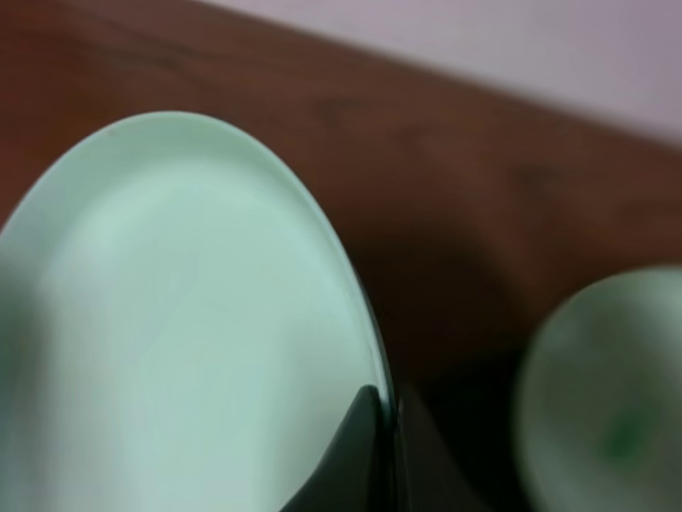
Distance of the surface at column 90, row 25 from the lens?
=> Roughly 22 inches.
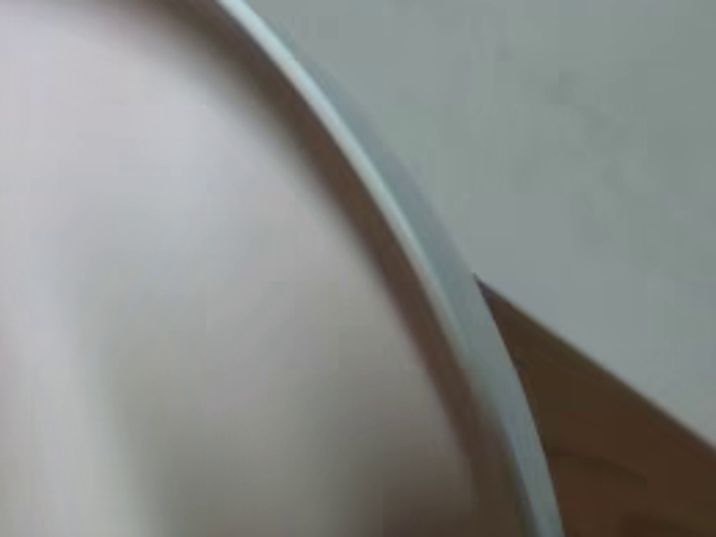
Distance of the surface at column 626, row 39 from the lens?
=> Roughly 18 inches.
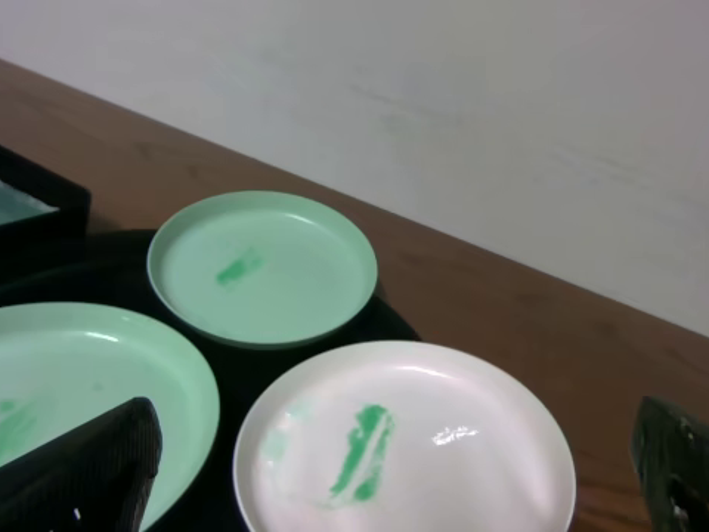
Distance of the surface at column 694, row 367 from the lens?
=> Roughly 19 inches.
